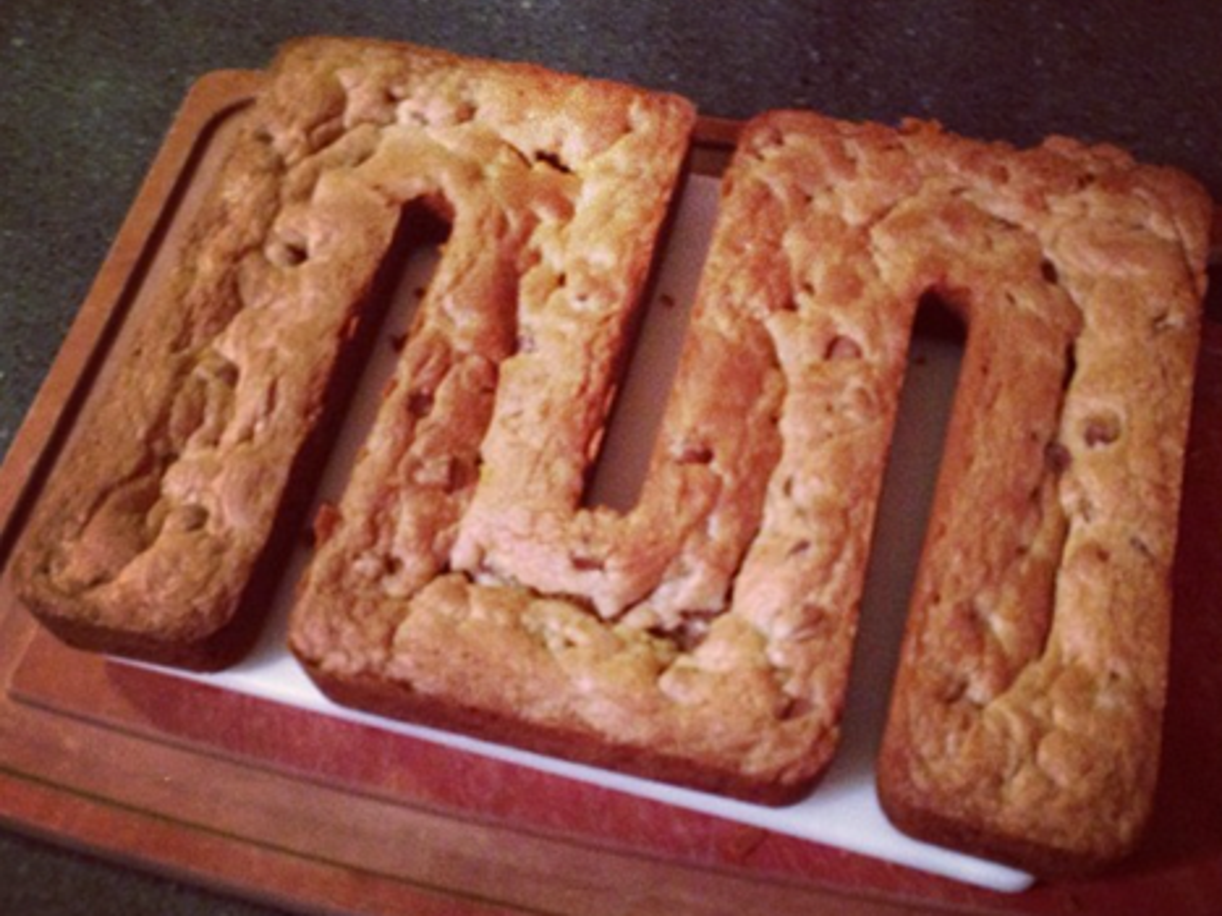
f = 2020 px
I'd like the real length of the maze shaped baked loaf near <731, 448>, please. Roughly 32.0 cm at its longest.
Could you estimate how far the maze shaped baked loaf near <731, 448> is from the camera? It's roughly 61.5 cm from the lens.
